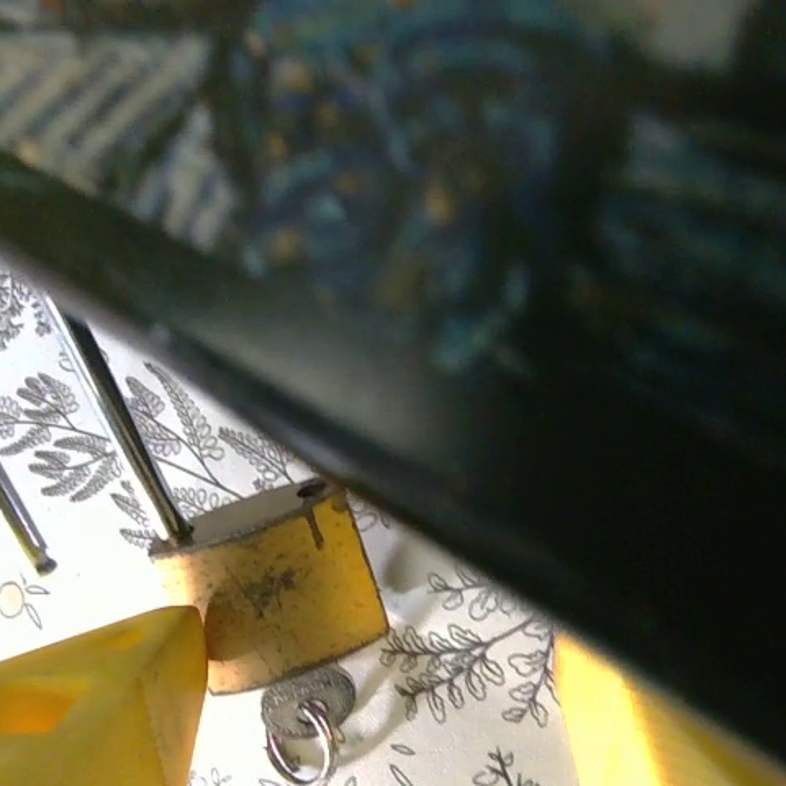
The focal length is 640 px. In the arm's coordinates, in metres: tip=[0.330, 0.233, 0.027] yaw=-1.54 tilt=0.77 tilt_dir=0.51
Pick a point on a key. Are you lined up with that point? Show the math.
Key: pixel (295, 713)
Going straight down, the gripper lands at: (396, 631)
Gap right in the image ≈ -0.022 m
Gap up in the image ≈ -0.015 m
Image right, in the arm's axes = (cos(yaw), sin(yaw)) = (cos(-1.54), sin(-1.54)) = (0.031, -1.000)
Image up, in the arm's axes = (-sin(yaw), cos(yaw)) = (1.000, 0.031)
Move = gap right · image right + gap up · image up = -0.022 · (0.031, -1.000) + (-0.015) · (1.000, 0.031) = (-0.016, 0.022) m
Target = tip + move = (0.330, 0.233) + (-0.016, 0.022) = (0.314, 0.255) m
Distance to move = √((-0.016)² + 0.022²) = 0.027 m
Lined up (within 0.02 m)? 0.027 ≥ 0.02, so no
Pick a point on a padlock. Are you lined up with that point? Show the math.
Padlock: pixel (280, 582)
Going straight down, the gripper lands at: (396, 631)
Gap right in the image ≈ -0.012 m
Gap up in the image ≈ 0.008 m
Image right, in the arm's axes = (cos(yaw), sin(yaw)) = (cos(-1.54), sin(-1.54)) = (0.031, -1.000)
Image up, in the arm's axes = (-sin(yaw), cos(yaw)) = (1.000, 0.031)
Move = gap right · image right + gap up · image up = -0.012 · (0.031, -1.000) + 0.008 · (1.000, 0.031) = (0.008, 0.012) m
Target = tip + move = (0.330, 0.233) + (0.008, 0.012) = (0.338, 0.245) m
Distance to move = √(0.008² + 0.012²) = 0.014 m
Lined up (within 0.02 m)? 0.014 < 0.02, so yes
